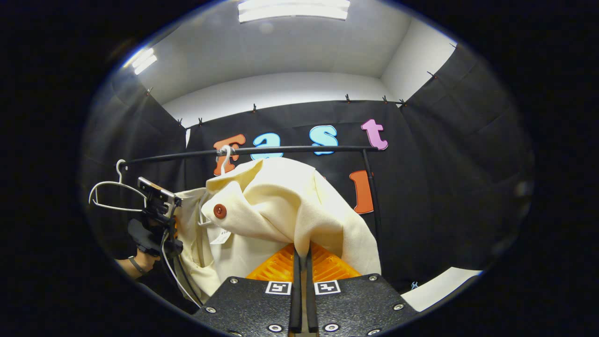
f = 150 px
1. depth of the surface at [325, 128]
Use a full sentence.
From where the picture was taken, the surface at [325, 128] is about 4.1 feet away.
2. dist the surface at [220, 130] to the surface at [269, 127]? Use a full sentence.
As the crow flies, the surface at [220, 130] to the surface at [269, 127] is 1.5 feet.
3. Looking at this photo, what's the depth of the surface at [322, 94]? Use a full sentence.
The camera sees the surface at [322, 94] at a depth of 5.7 feet.
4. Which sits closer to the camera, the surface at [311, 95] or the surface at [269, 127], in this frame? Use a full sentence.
Between the surface at [311, 95] and the surface at [269, 127], the one that comes first in depth is the surface at [269, 127].
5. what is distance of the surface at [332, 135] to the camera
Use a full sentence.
Looking through the camera, the surface at [332, 135] is about 4.0 feet away.
